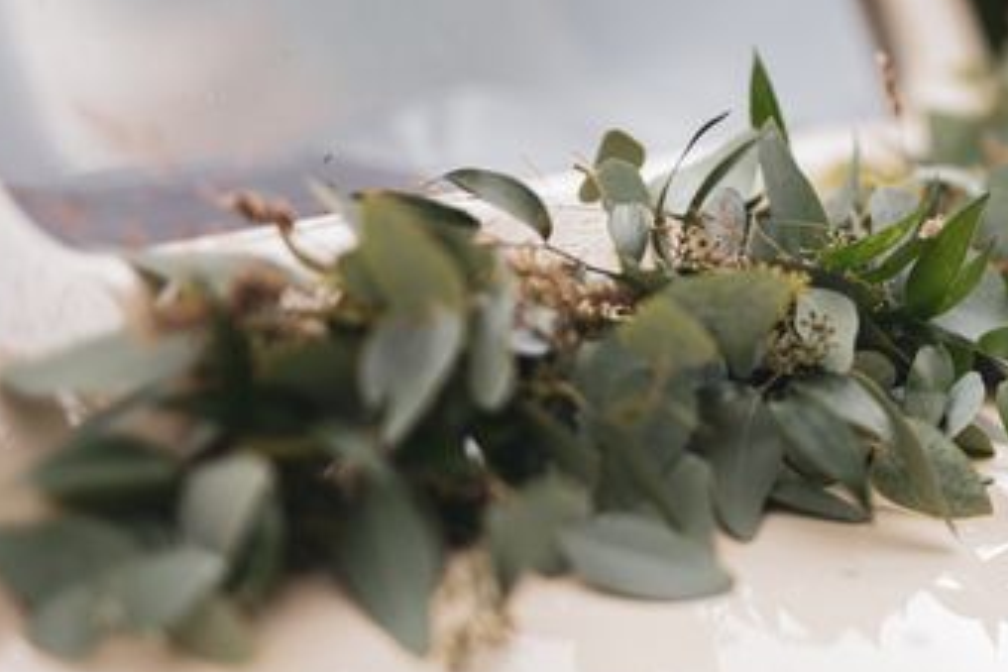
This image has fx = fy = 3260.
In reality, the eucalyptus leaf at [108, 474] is 3 centimeters wide.
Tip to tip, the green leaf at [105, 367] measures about 8 centimeters.
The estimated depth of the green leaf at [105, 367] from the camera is 123 centimeters.
